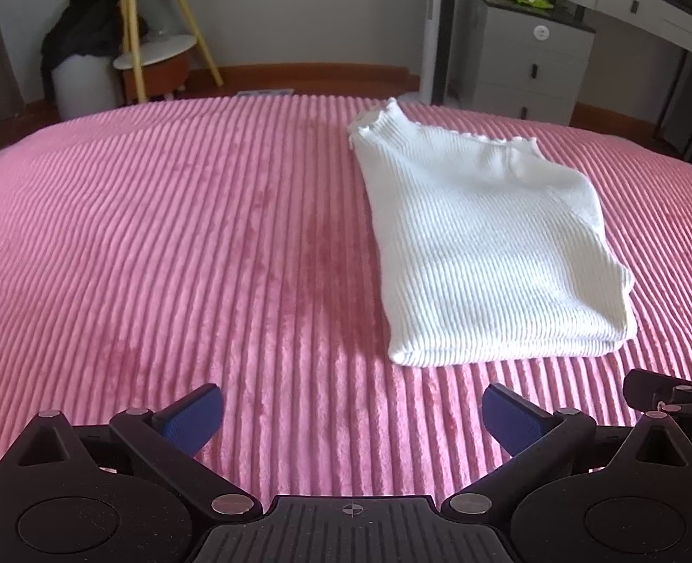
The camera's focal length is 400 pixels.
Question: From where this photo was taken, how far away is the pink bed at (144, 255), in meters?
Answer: 0.305

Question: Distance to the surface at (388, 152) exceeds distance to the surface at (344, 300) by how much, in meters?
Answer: 0.047

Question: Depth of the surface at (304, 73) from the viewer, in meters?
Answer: 1.643

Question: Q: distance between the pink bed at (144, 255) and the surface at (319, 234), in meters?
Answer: 0.146

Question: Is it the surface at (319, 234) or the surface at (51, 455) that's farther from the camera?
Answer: surface at (319, 234)

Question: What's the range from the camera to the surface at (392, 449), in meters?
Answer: 0.210

